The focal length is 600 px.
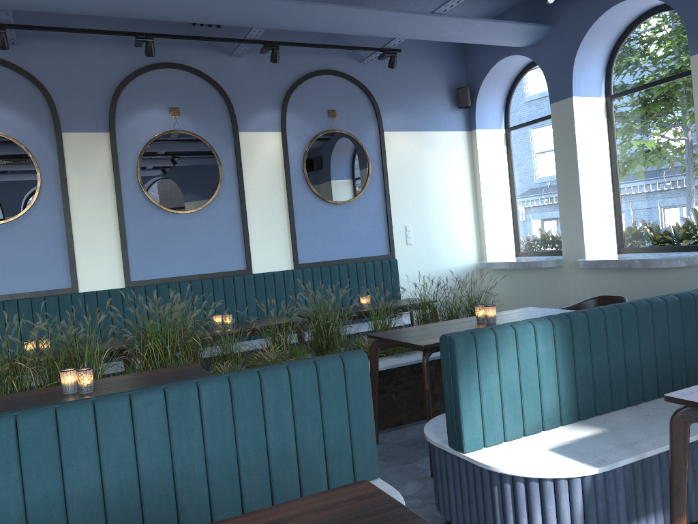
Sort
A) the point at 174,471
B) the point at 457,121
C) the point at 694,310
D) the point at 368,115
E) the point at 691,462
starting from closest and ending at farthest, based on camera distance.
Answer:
the point at 174,471, the point at 691,462, the point at 694,310, the point at 368,115, the point at 457,121

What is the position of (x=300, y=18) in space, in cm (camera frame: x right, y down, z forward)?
(-42, -215, 534)

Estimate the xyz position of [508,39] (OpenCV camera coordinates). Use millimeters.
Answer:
(1704, -2366, 6445)

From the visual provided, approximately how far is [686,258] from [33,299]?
5791 mm

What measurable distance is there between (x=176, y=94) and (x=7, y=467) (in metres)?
5.04

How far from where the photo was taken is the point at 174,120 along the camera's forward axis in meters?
6.18

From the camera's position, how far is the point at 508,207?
26.0 feet

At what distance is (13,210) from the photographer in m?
5.55

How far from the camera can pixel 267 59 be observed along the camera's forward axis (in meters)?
6.65

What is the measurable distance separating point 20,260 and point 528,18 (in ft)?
19.1

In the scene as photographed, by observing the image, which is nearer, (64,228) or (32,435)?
(32,435)

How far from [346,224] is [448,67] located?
98.4 inches

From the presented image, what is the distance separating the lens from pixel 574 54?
6195 mm

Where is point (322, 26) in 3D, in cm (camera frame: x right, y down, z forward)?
(-24, -216, 553)

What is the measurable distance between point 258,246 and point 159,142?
1466mm

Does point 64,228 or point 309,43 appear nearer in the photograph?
point 64,228

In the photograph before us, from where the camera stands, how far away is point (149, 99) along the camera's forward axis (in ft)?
20.0

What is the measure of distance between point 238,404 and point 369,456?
573 millimetres

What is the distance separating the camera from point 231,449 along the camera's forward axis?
210 cm

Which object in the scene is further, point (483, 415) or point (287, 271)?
point (287, 271)

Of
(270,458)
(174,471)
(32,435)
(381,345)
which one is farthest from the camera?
(381,345)

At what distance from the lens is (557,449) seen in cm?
250

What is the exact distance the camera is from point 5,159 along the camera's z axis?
5.53 m
